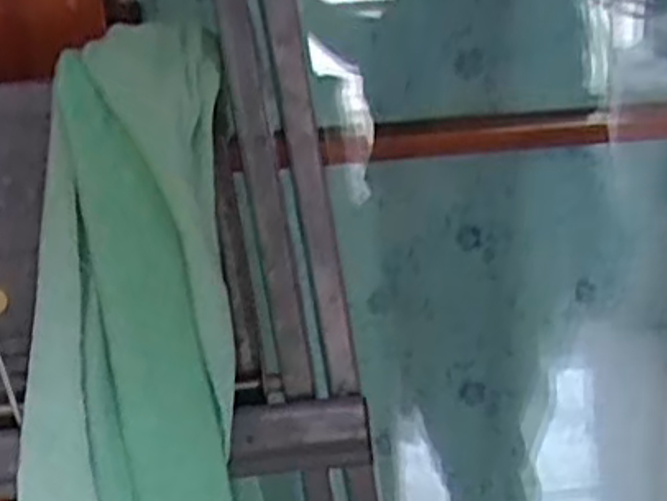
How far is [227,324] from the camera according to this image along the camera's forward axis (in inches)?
19.91

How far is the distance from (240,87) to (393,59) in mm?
505

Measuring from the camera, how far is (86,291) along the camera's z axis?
489 mm

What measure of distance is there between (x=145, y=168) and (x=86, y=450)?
0.16 meters

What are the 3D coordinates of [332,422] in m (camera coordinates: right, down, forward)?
(0.000, 0.095, 0.515)

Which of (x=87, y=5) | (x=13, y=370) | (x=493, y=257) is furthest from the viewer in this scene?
(x=493, y=257)

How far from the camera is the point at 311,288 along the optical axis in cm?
50.8

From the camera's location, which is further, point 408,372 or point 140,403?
point 408,372

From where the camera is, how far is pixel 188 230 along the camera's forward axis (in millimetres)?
481

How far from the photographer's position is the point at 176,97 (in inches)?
18.50

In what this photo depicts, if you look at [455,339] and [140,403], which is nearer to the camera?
[140,403]

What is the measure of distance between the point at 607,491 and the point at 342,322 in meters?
0.52

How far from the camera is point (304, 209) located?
0.50 meters

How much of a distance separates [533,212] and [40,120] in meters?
0.42

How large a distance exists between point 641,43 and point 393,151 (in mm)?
2032

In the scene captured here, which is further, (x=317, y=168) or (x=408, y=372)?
(x=408, y=372)

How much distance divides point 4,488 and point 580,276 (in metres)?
0.52

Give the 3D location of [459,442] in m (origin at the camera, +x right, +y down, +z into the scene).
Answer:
(0.122, 0.186, 0.902)

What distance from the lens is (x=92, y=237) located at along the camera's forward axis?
0.48 metres

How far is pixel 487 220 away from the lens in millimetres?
788

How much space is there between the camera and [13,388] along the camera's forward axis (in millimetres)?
540

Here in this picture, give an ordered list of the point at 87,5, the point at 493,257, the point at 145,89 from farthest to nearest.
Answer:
1. the point at 493,257
2. the point at 87,5
3. the point at 145,89

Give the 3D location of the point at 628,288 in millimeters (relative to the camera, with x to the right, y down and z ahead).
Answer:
(268, 34, 853)
